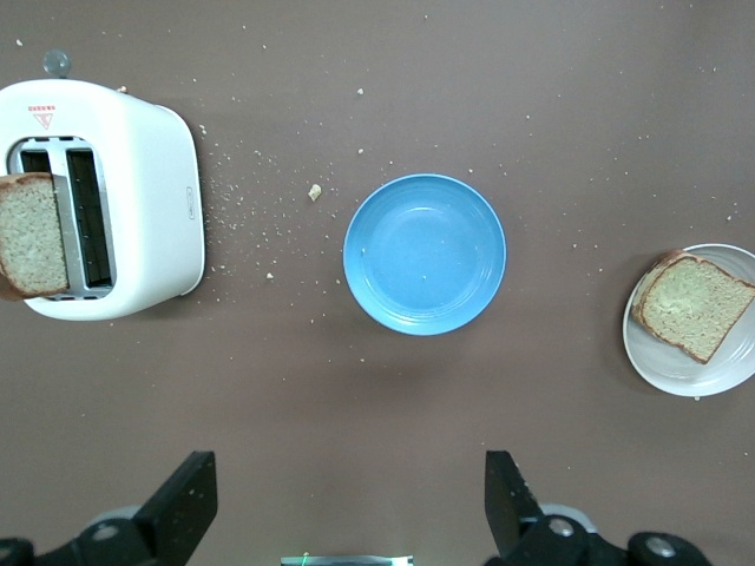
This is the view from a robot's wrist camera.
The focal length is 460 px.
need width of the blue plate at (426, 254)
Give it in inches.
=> ~7.8 in.
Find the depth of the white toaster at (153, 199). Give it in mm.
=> ~451 mm.
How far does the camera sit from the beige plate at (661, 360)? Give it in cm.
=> ~59.0 cm.
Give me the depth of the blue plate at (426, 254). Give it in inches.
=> ~22.6 in.
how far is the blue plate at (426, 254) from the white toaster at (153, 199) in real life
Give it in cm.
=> ~31.1 cm.
